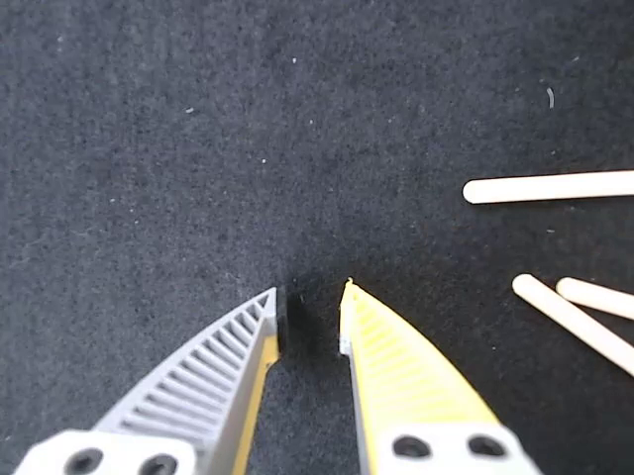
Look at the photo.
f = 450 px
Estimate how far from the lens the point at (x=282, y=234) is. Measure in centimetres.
Roughly 12.3 centimetres from the viewpoint.

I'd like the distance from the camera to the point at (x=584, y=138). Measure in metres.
Depth: 0.113 metres.

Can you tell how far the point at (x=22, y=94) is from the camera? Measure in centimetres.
Close to 12.8 centimetres.

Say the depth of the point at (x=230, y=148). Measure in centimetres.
That's 12.3 centimetres.

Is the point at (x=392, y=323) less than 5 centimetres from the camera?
No

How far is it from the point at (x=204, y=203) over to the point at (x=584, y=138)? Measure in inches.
Close to 3.9 inches.

